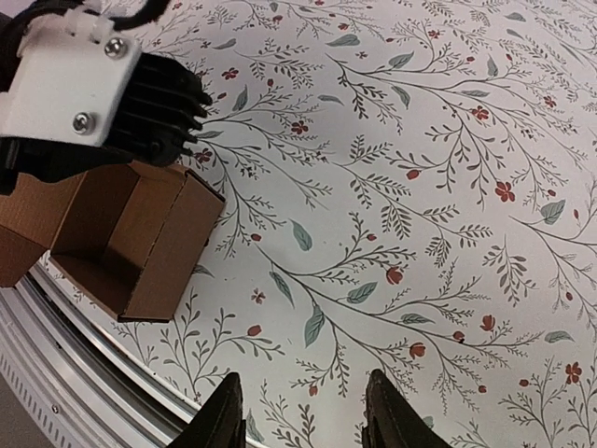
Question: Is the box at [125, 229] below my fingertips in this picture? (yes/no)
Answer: No.

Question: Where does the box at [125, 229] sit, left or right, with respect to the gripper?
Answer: Hmm, left.

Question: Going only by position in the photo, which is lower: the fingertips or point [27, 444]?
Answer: Point [27, 444] is lower in the photo.

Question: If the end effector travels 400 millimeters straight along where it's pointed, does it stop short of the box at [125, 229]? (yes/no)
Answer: no

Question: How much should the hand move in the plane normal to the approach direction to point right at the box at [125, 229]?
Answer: Move the gripper 161 millimeters left and 29 millimeters down.

